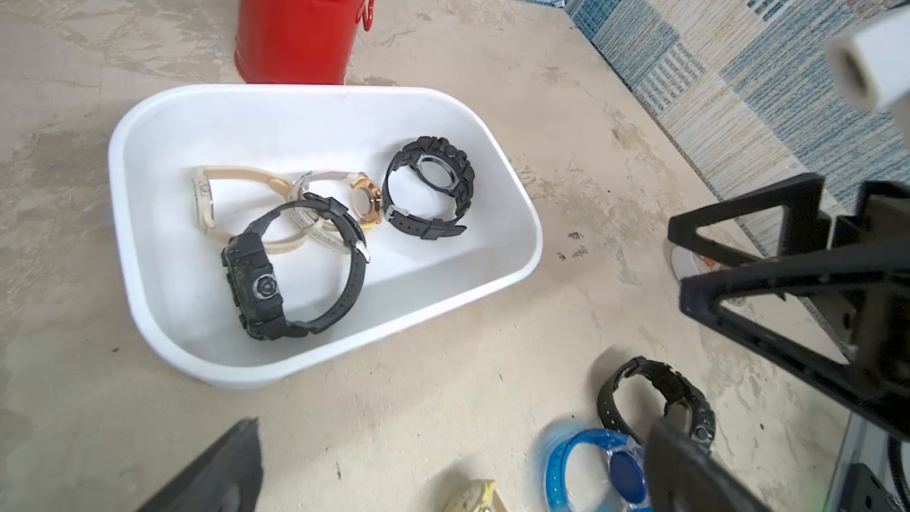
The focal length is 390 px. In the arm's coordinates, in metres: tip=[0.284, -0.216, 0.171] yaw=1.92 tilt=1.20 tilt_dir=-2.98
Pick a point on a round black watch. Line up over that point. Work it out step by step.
Round black watch: pixel (682, 394)
Where the gripper would land: (330, 499)
Offset right in the picture ≈ 0.251 m
Offset up in the picture ≈ 0.069 m
Picture right, in the arm's axes = (cos(yaw), sin(yaw)) = (cos(1.92), sin(1.92)) = (-0.342, 0.940)
Picture up, in the arm's axes = (-sin(yaw), cos(yaw)) = (-0.940, -0.342)
Move = offset right * picture right + offset up * picture up = 0.251 * (-0.342, 0.940) + 0.069 * (-0.940, -0.342) = (-0.151, 0.212) m
Goal = tip + move = (0.284, -0.216) + (-0.151, 0.212) = (0.133, -0.004) m
Distance to move = sqrt((-0.151)^2 + 0.212^2) = 0.260 m
Lined up already (within 0.02 m)? 0.260 >= 0.02, so no
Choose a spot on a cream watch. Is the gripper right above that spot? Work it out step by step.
Cream watch: pixel (476, 502)
Where the gripper would land: (330, 499)
Offset right in the picture ≈ 0.071 m
Offset up in the picture ≈ 0.000 m
Picture right, in the arm's axes = (cos(yaw), sin(yaw)) = (cos(1.92), sin(1.92)) = (-0.342, 0.940)
Picture up, in the arm's axes = (-sin(yaw), cos(yaw)) = (-0.940, -0.342)
Move = offset right * picture right + offset up * picture up = 0.071 * (-0.342, 0.940) + 0.000 * (-0.940, -0.342) = (-0.024, 0.067) m
Goal = tip + move = (0.284, -0.216) + (-0.024, 0.067) = (0.260, -0.149) m
Distance to move = sqrt((-0.024)^2 + 0.067^2) = 0.071 m
Lined up (within 0.02 m)? 0.071 >= 0.02, so no
